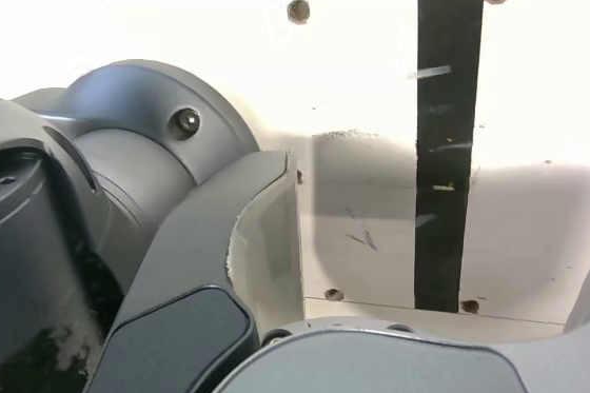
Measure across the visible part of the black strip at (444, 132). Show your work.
Actual size ≈ 2.0 cm
Endpoints: (417, 130), (472, 134)
Apparent size = √((472 − 417)² + (134 − 130)²) = 55 px
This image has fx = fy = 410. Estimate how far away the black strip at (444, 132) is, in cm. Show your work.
Depth = focal length × actual size ÷ apparent size = 410 × 2.0 ÷ 55 = 14.9 cm
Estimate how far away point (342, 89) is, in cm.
15.9
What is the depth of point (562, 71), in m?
0.14
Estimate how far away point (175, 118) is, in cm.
16.8
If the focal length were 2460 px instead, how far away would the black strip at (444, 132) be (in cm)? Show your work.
Depth = focal length × actual size ÷ apparent size = 2460 × 2.0 ÷ 55 = 89.5 cm
